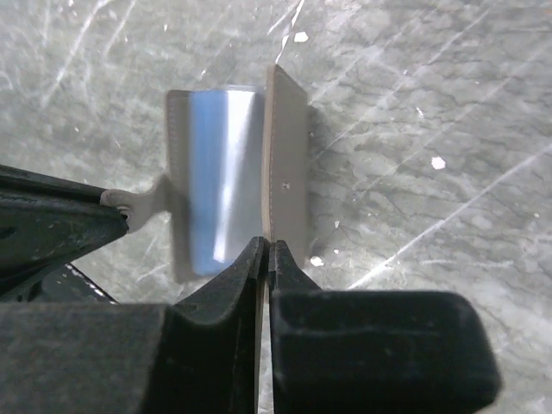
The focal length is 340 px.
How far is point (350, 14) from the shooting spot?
0.197 m

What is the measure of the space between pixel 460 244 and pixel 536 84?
9.0cm

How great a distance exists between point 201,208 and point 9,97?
10.79 inches

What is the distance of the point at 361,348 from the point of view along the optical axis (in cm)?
3.0

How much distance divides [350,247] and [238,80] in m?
0.133

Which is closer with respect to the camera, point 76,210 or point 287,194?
point 76,210

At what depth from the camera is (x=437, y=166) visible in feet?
0.622

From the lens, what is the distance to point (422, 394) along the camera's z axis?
2.8cm

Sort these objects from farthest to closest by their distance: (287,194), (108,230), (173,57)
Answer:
1. (173,57)
2. (287,194)
3. (108,230)

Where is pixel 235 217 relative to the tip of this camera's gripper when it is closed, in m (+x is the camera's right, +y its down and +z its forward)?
(-0.022, -0.010, 0.029)

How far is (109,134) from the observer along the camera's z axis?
277 mm

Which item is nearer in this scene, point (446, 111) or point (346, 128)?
point (446, 111)

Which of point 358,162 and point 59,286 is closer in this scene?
point 358,162

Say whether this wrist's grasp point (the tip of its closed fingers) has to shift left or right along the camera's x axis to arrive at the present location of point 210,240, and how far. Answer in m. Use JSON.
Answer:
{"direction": "left", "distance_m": 0.036}

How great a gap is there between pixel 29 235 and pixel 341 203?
15.8 centimetres

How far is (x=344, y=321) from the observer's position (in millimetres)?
32

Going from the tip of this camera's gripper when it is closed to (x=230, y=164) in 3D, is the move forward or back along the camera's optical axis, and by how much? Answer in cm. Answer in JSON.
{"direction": "forward", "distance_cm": 2.5}

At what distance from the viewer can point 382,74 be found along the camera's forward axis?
0.194m

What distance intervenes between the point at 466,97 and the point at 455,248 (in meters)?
0.083

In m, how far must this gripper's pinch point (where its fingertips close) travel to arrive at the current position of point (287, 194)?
0.029

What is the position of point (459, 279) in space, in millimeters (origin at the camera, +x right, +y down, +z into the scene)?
(101, 42, 192)

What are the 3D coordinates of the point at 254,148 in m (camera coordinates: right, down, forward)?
(-0.014, -0.028, 0.172)

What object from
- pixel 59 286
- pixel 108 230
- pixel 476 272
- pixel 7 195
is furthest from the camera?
pixel 59 286

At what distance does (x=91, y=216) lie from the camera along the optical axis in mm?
120

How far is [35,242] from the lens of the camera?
111 mm

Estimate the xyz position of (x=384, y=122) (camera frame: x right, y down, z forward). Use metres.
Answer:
(0.059, -0.048, 0.197)

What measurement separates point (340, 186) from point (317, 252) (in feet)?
0.149
